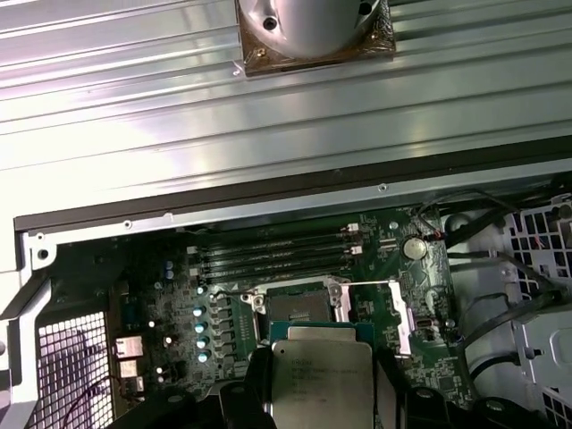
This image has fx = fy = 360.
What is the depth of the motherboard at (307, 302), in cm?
33.1
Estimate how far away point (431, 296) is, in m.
0.322
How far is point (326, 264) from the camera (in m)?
0.328
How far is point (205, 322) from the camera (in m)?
0.330
